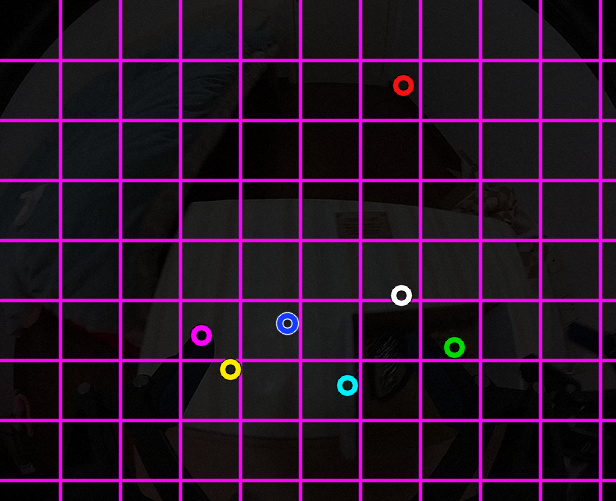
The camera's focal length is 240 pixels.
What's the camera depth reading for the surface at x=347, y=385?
155 mm
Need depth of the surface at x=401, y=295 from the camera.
261 mm
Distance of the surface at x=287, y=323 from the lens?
249 mm
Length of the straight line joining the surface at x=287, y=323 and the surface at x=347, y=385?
110 mm
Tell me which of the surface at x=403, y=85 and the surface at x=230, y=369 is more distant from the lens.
the surface at x=403, y=85
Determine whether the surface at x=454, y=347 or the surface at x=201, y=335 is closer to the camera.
the surface at x=201, y=335
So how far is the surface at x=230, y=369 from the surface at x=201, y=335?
153 mm
